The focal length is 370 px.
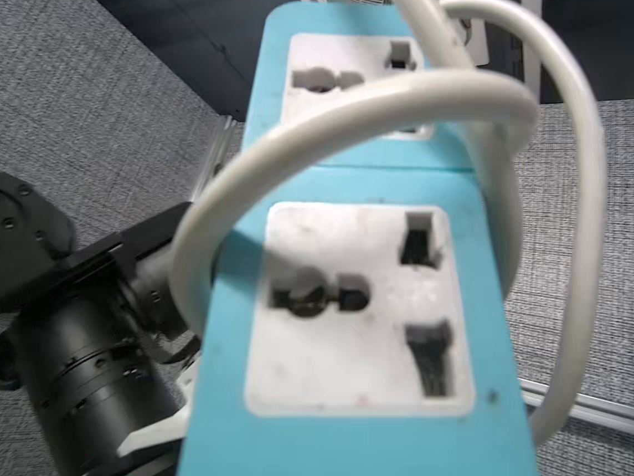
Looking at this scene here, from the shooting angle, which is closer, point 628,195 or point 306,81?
point 306,81

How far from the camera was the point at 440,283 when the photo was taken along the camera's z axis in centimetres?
6.6

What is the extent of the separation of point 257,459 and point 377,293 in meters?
0.030

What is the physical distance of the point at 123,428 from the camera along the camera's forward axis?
20.9 cm

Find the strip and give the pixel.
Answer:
(355, 333)

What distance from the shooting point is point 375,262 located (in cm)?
6.8

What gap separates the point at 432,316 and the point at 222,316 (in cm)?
3.6

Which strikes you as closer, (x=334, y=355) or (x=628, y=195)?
(x=334, y=355)

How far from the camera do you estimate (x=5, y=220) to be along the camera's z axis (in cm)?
22.6

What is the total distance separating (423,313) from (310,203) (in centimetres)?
2.9

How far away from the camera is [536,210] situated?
1.952ft

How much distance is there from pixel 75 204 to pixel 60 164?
7.8cm

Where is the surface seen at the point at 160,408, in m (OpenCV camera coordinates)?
(-0.086, 0.088, 0.222)

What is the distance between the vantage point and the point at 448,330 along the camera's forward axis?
0.063 metres

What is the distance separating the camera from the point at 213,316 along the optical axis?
66mm

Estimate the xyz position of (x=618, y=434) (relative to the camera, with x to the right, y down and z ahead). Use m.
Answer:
(0.391, 0.236, 0.453)

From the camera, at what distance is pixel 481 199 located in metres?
0.072

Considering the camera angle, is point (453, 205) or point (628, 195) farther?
point (628, 195)
